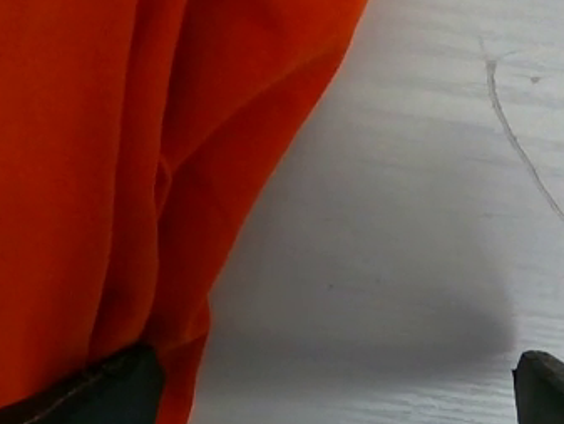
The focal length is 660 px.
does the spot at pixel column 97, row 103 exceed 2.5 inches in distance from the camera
Yes

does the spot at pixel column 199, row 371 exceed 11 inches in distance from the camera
No

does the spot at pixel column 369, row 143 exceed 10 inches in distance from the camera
No

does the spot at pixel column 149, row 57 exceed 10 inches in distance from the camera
No

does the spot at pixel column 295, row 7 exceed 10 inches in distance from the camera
No

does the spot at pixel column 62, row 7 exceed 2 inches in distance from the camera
Yes

